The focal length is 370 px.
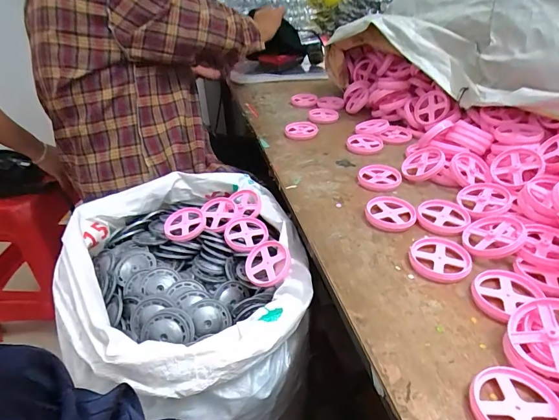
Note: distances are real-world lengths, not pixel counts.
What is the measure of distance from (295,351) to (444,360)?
0.195 meters

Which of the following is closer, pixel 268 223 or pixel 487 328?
pixel 487 328

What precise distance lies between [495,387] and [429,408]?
5.9 cm

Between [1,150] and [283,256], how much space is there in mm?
971

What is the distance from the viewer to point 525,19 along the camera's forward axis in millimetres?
566

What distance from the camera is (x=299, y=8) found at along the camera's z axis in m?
1.270

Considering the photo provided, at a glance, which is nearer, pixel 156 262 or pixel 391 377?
pixel 391 377

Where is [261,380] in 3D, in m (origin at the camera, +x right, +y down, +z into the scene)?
(-0.020, 0.191, 0.415)

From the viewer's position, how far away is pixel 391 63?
821mm

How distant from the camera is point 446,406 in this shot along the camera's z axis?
0.289 m

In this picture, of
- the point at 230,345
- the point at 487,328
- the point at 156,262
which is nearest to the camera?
the point at 487,328

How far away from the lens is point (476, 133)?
0.623 metres

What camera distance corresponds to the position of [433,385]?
304mm

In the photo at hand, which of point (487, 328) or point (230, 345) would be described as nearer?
point (487, 328)

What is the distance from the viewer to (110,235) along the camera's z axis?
23.40 inches

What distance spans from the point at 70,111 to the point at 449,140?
0.683m

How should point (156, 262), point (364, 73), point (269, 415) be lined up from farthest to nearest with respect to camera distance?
point (364, 73)
point (156, 262)
point (269, 415)

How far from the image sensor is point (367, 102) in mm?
803

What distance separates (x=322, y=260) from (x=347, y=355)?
61.6 centimetres

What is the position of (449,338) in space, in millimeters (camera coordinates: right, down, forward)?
(157, 118, 340)

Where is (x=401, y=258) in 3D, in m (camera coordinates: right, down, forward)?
(0.143, 0.057, 0.432)

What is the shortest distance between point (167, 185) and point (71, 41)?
0.304 metres

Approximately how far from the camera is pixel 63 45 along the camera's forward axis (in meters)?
0.657
